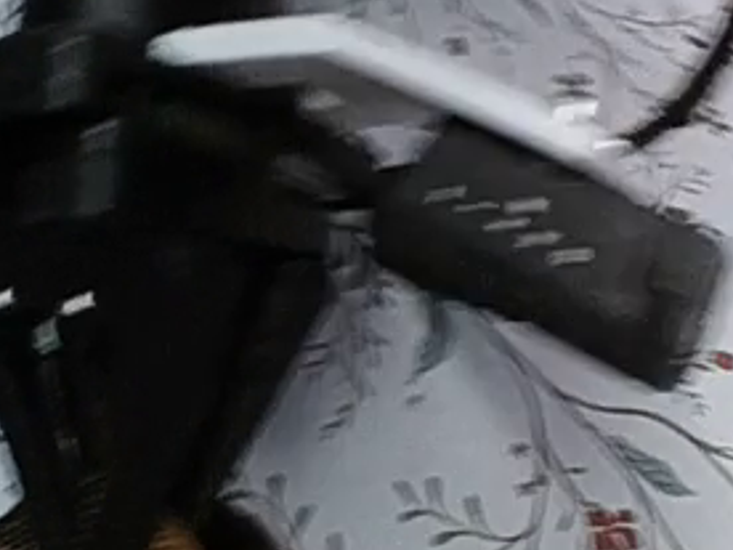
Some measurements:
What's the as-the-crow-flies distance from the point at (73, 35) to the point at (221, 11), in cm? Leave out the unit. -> 4.5
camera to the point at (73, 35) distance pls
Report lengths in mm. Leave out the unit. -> 121
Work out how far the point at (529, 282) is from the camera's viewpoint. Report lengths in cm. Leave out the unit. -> 12.1
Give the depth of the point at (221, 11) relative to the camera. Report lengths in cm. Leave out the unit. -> 16.0
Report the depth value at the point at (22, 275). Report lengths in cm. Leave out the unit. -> 15.7
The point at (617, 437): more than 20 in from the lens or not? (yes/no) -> No
